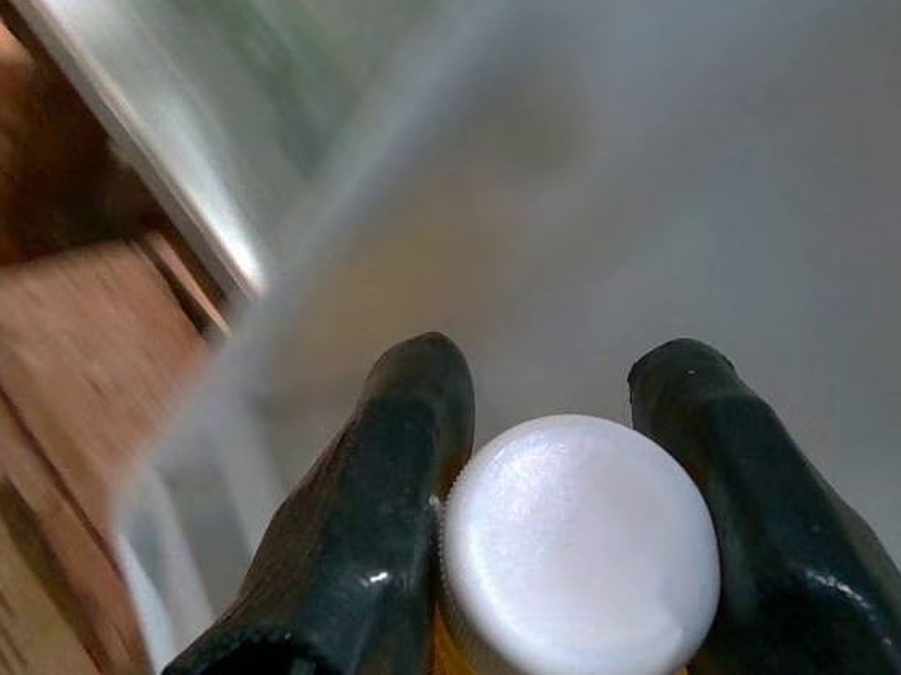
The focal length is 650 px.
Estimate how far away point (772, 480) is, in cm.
6.4
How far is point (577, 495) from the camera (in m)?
0.067
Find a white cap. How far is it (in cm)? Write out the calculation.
Location: (579, 545)
Opposite edges: (444, 567), (718, 567)
Size in the image = 718 − 444 = 274 px
Actual size ≈ 2.7 cm
Depth = focal length × actual size / size in the image = 650 × 2.7 / 274 = 6.4 cm
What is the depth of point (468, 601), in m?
0.062
